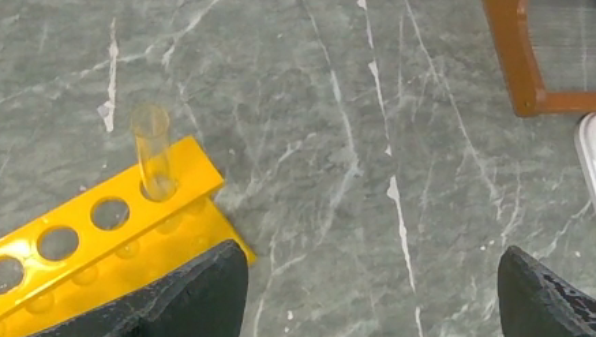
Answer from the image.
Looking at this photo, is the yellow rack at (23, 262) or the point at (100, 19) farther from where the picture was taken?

the point at (100, 19)

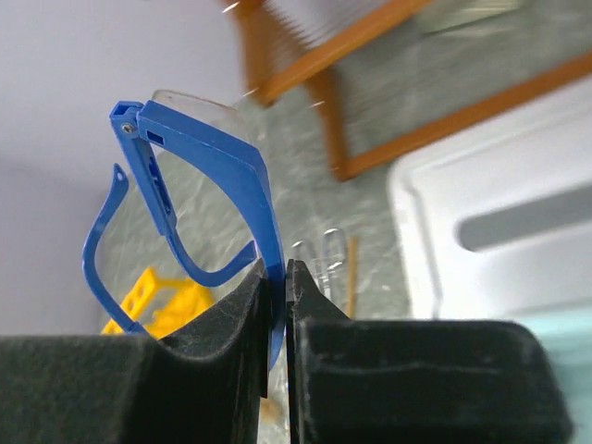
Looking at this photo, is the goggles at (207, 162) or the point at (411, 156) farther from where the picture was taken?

the point at (411, 156)

